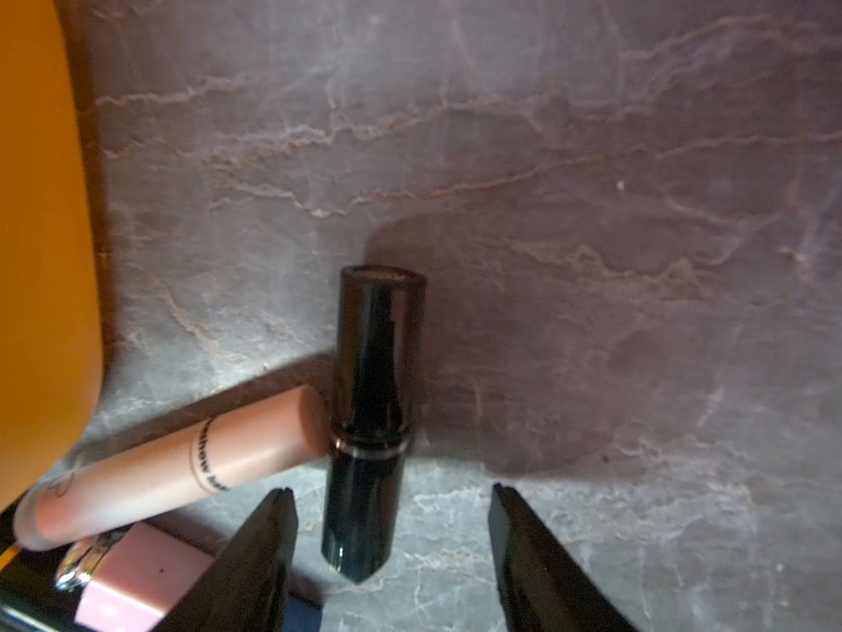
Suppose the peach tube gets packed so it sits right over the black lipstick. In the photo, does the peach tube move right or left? Right.
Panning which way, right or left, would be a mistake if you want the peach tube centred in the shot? Right.
